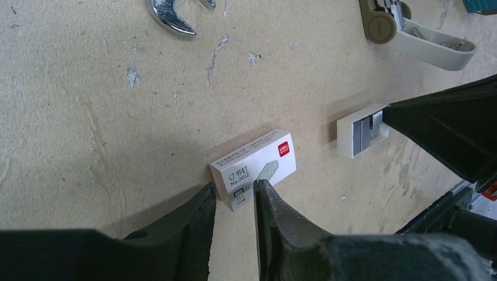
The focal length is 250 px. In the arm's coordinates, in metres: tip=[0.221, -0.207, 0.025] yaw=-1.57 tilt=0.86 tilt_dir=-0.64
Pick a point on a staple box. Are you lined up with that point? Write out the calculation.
Staple box: at (263, 160)
Where the gripper would land, going straight down: (238, 185)
Error right in the image: about 0.017 m
Error up in the image: about 0.012 m
Image right, in the arm's axes = (cos(yaw), sin(yaw)) = (cos(-1.57), sin(-1.57)) = (0.001, -1.000)
Image up, in the arm's axes = (-sin(yaw), cos(yaw)) = (1.000, 0.001)
Move = error right * image right + error up * image up = 0.017 * (0.001, -1.000) + 0.012 * (1.000, 0.001) = (0.012, -0.017) m
New position = tip + move = (0.221, -0.207) + (0.012, -0.017) = (0.233, -0.224) m
Distance to move = sqrt(0.012^2 + (-0.017)^2) = 0.021 m
Lined up (within 0.02 m)? 0.021 >= 0.02, so no
